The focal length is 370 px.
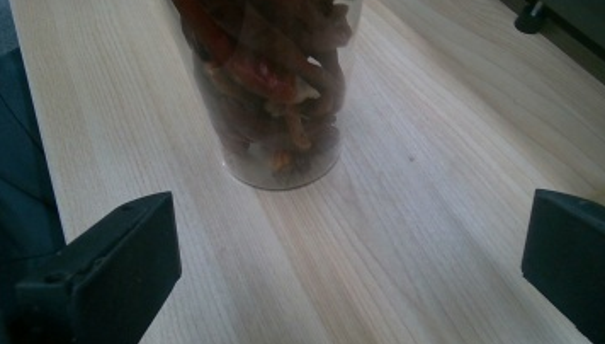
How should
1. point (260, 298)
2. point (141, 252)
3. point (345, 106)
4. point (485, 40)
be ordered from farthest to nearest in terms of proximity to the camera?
point (485, 40), point (345, 106), point (260, 298), point (141, 252)

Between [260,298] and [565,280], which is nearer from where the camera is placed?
[565,280]

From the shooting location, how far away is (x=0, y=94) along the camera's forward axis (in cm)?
27.0

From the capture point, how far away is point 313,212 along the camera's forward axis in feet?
0.552

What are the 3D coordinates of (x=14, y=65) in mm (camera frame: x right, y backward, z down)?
(-215, -283, -79)

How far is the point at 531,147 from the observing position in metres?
0.184

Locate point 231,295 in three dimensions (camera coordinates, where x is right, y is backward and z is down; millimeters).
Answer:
(-29, -151, 50)

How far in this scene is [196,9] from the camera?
0.105 m

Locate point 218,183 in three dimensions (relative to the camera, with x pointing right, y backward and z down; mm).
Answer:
(-40, -177, 5)

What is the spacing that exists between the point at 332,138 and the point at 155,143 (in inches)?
3.60

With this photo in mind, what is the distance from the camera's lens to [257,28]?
107 millimetres

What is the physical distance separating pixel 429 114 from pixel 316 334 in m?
0.124

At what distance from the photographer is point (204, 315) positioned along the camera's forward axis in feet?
0.482

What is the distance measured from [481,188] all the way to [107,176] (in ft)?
0.587

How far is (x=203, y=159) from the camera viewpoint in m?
0.184

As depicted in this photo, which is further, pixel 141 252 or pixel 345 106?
pixel 345 106

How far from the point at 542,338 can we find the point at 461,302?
0.033 meters

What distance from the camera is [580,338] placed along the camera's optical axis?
14.0cm

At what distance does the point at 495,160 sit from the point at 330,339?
118 millimetres

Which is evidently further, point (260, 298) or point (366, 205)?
point (366, 205)

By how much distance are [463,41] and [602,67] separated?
0.077m

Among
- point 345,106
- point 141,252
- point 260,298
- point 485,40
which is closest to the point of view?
point 141,252

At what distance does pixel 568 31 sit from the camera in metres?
0.212
